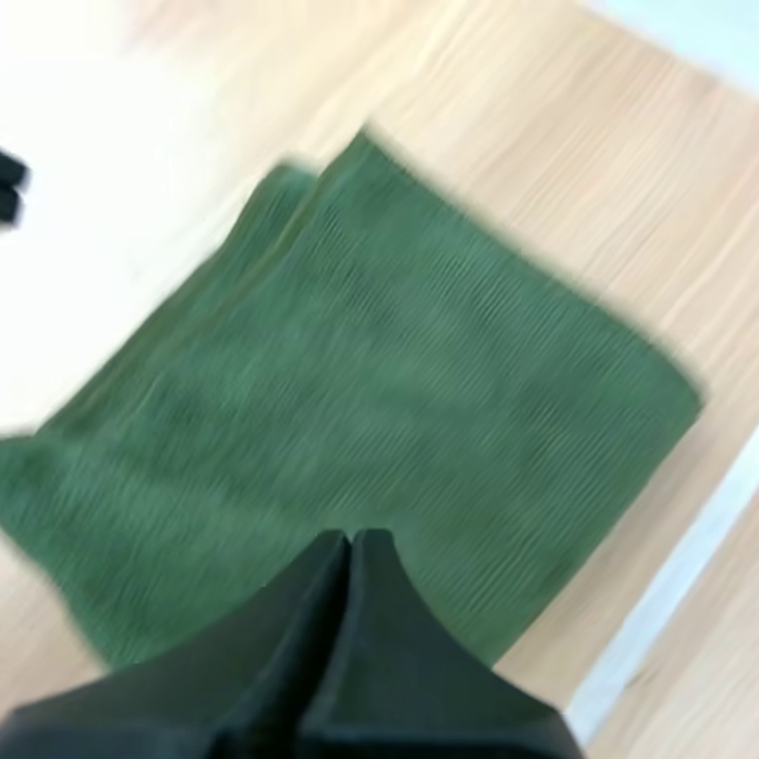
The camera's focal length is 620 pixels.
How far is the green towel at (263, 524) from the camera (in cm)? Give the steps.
True size: about 19.4 cm
Endpoints: (111, 664), (540, 273)
Size in the image = sqrt((540 - 111)^2 + (664 - 273)^2) = 580 px
Depth = focal length * true size / size in the image = 620 * 19.4 / 580 = 20.7 cm
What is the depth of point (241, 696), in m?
0.06
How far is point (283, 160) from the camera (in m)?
0.26
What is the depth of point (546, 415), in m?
0.21
